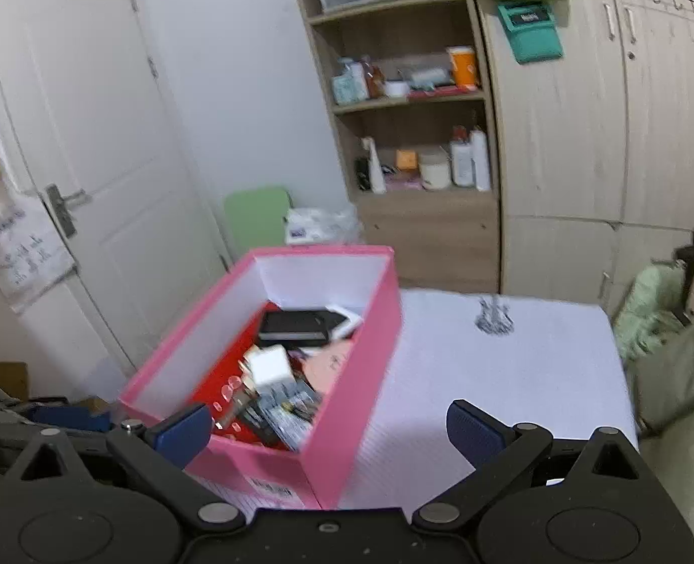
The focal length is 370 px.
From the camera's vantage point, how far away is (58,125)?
3.149 feet

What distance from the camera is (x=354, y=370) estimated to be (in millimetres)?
309

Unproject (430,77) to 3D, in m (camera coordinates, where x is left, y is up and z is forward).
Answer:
(-0.260, 0.637, 1.019)

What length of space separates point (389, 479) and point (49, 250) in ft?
4.147

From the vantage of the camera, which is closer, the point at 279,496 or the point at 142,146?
the point at 279,496

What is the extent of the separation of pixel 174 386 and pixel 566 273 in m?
1.147

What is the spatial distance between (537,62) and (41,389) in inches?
70.53

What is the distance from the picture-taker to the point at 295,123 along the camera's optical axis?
4.848ft

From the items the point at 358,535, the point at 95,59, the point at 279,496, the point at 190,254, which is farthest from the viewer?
the point at 190,254

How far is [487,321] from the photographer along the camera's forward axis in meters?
0.456

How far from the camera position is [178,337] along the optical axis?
37.4cm

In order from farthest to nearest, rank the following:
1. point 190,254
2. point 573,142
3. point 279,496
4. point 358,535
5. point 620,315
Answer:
point 190,254 > point 620,315 > point 573,142 > point 279,496 > point 358,535

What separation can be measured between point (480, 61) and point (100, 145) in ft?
4.397

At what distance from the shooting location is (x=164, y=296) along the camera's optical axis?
150.3 cm

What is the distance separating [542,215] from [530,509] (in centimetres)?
111.7

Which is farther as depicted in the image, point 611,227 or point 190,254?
point 190,254

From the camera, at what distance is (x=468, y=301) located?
1.648 feet

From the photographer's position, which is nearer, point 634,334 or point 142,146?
point 634,334

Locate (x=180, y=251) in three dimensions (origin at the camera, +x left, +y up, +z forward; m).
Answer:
(0.762, 0.153, 1.607)

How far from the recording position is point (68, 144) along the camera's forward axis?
39.99 inches

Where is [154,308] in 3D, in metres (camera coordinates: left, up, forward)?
(0.816, -0.096, 1.443)

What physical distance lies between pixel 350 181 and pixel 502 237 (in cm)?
52.5

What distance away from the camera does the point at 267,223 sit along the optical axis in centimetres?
174.2
